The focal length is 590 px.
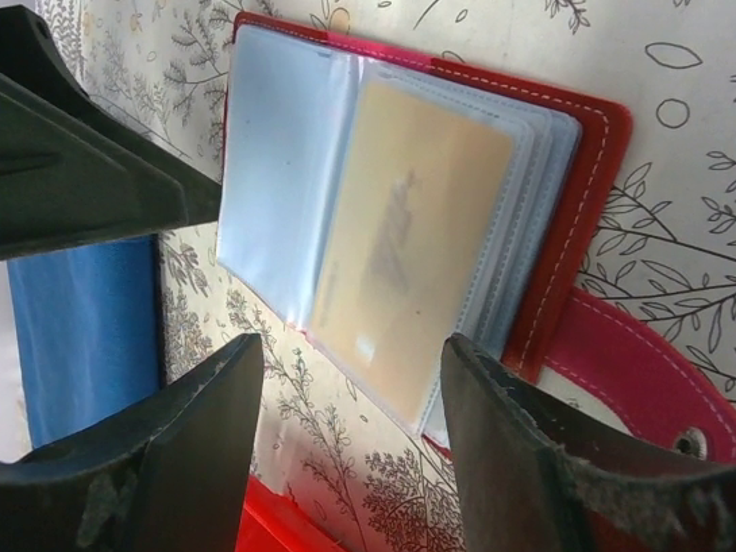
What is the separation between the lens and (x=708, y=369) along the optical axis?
0.119m

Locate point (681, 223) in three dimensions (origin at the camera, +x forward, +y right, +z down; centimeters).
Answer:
(11.9, 6.3, -1.1)

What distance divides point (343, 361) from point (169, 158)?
116mm

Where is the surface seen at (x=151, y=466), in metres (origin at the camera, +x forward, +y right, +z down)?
(0.071, -0.027, 0.023)

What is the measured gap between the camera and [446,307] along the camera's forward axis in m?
0.157

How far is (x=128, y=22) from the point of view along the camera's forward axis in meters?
0.311

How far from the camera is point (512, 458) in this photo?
0.084 meters

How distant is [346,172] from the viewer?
180mm

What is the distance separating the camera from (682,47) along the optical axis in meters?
0.115

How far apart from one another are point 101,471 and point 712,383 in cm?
11.3

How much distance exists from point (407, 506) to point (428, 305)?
74 millimetres

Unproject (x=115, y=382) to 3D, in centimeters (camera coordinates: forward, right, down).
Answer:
(31.8, -14.0, 5.9)

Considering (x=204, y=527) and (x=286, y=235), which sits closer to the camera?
(x=204, y=527)

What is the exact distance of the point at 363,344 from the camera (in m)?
0.182

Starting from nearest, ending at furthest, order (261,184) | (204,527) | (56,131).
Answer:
(204,527) < (56,131) < (261,184)

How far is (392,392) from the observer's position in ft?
0.575

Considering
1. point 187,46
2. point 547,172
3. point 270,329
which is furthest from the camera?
point 187,46

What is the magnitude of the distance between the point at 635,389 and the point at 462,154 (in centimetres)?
6.7

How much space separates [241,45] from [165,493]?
0.181 m

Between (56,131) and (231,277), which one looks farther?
(231,277)

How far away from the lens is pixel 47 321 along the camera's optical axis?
42.1cm

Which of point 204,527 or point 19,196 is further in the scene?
point 19,196
